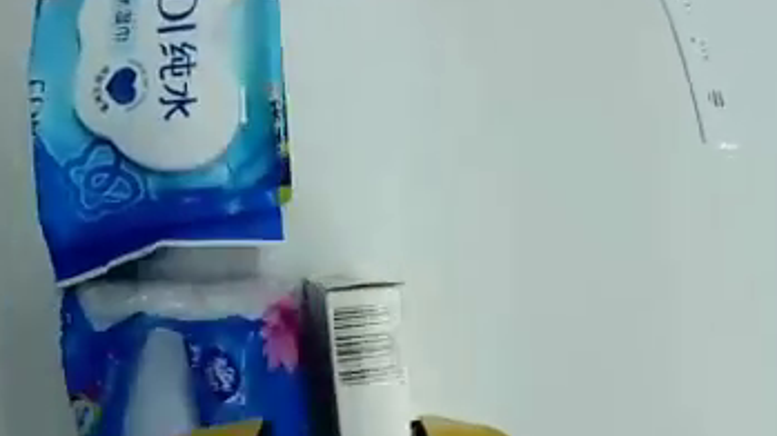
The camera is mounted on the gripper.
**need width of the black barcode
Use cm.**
2.1cm

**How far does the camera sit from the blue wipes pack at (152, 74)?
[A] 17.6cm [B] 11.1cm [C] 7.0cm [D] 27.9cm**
A

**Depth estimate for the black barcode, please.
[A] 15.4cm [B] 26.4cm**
A

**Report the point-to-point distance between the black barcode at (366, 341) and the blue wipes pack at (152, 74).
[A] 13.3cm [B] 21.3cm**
A

